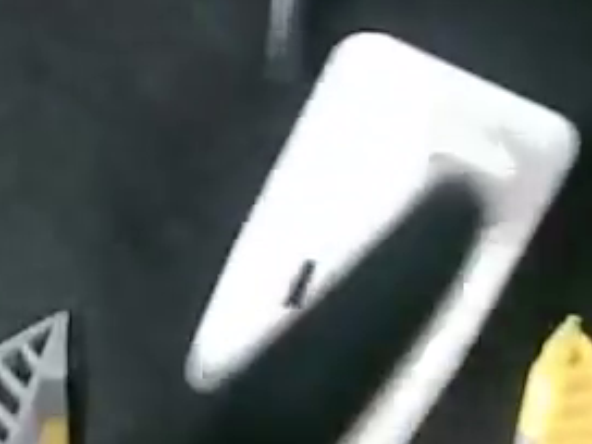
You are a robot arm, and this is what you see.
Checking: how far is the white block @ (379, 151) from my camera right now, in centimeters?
12.6 cm, roughly.

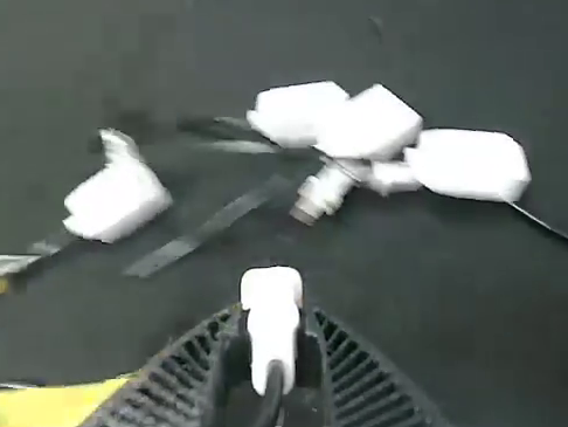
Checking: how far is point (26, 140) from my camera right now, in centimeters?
39.5 cm, roughly.

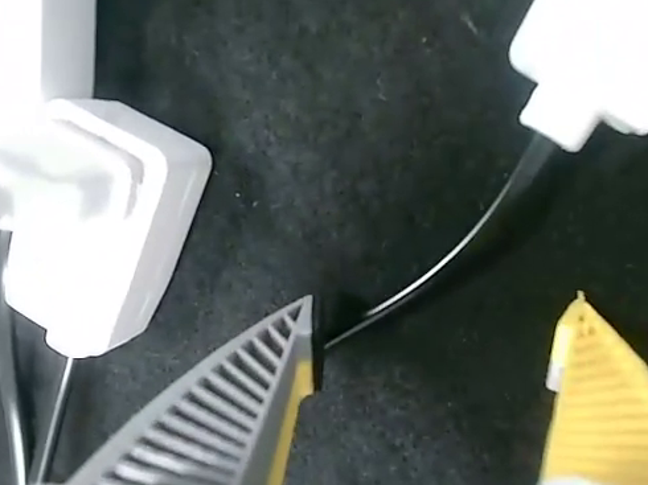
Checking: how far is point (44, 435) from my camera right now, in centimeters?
15.6 cm, roughly.

